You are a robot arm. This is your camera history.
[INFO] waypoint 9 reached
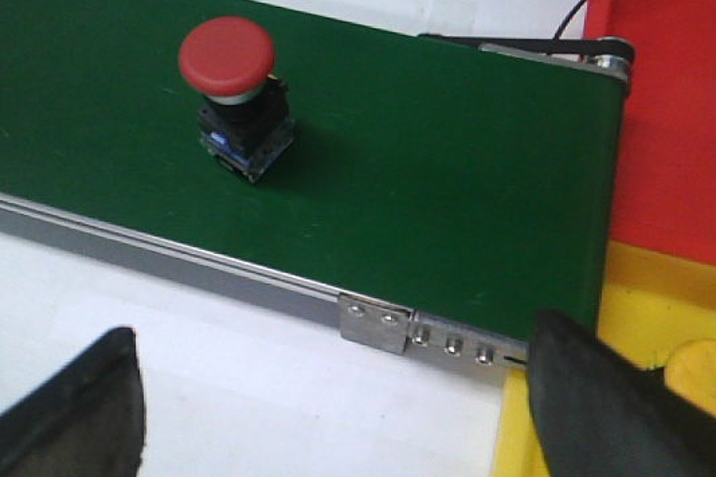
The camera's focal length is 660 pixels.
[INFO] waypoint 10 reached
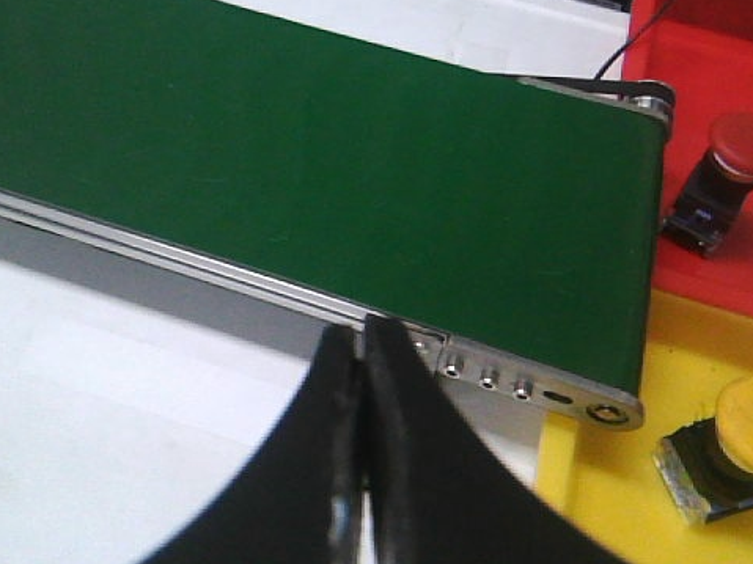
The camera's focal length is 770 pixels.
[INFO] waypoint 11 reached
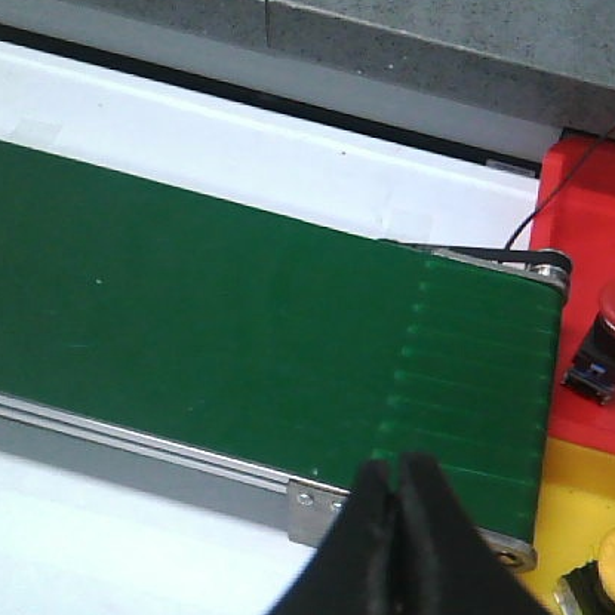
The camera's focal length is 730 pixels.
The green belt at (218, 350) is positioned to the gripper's left.
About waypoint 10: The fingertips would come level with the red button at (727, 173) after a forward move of 9.9in.
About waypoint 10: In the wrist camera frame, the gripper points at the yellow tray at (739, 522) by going down.
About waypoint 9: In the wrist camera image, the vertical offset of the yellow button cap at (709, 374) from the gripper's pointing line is 3.6in down.
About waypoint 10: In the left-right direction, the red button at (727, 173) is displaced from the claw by 6.7in right.
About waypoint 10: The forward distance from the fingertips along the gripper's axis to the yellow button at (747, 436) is 5.3in.
